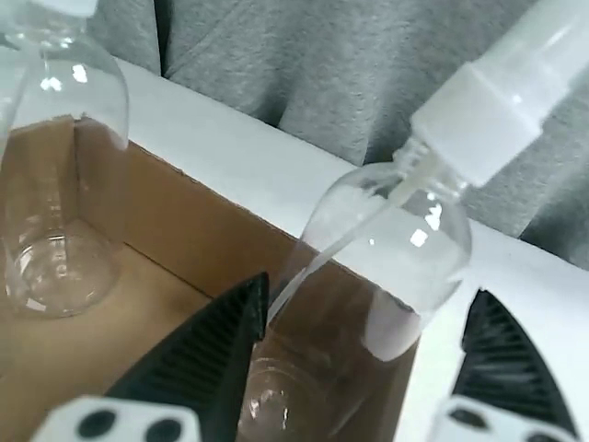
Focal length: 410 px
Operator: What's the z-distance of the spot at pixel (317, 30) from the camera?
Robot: Around 32.9 cm.
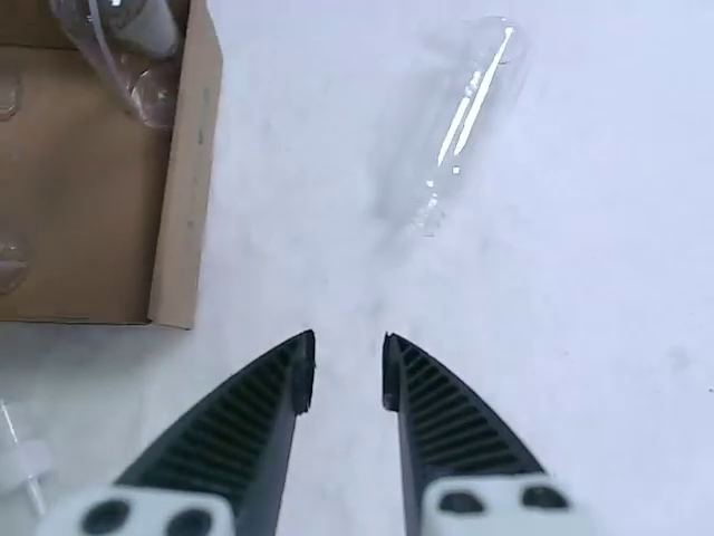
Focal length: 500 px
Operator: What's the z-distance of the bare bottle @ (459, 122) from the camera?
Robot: Around 27.4 cm.
